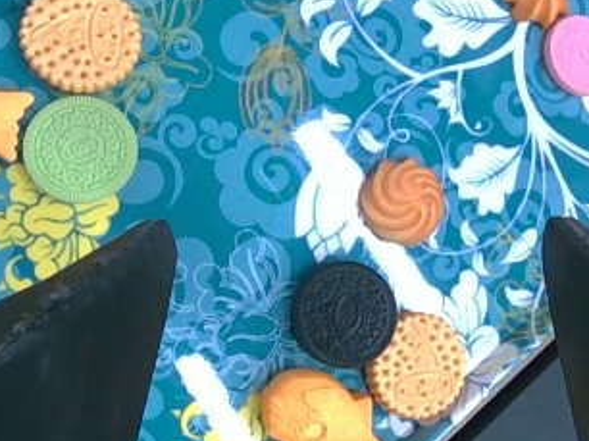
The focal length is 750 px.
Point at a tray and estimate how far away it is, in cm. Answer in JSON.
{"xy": [330, 31], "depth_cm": 36.2}
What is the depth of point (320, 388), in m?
0.320
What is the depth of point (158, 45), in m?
0.331
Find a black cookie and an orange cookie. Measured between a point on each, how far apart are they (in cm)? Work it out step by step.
Black cookie: at (343, 314), depth: about 32.4 cm
Orange cookie: at (81, 35), depth: about 30.9 cm
Gap in the image plane: about 16.0 cm
Depth gap = 32.4 - 30.9 = 1.5 cm
Total distance = sqrt(gap in the image plane^2 + depth gap^2) = sqrt(16.0^2 + 1.5^2) = 16.1 cm
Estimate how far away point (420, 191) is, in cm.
35.1
